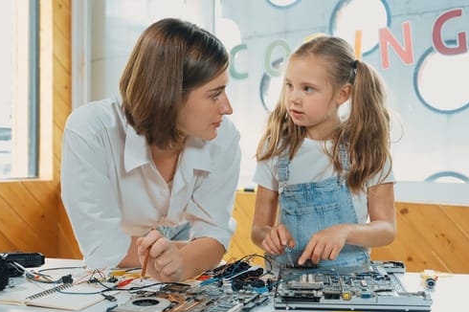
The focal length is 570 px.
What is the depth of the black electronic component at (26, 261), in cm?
126.2
